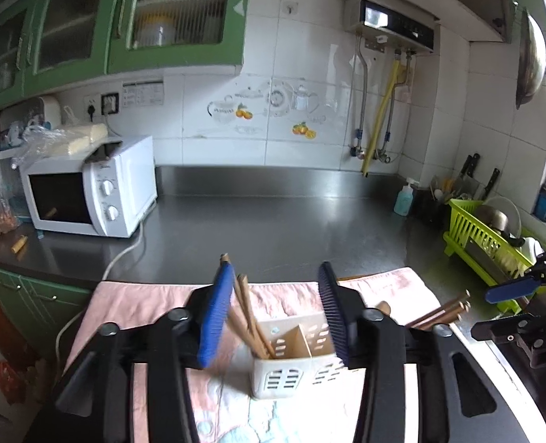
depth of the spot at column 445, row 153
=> 886 millimetres
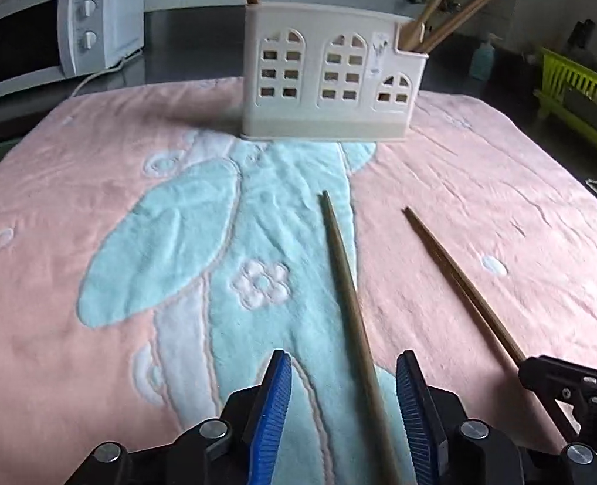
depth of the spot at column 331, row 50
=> 318 millimetres
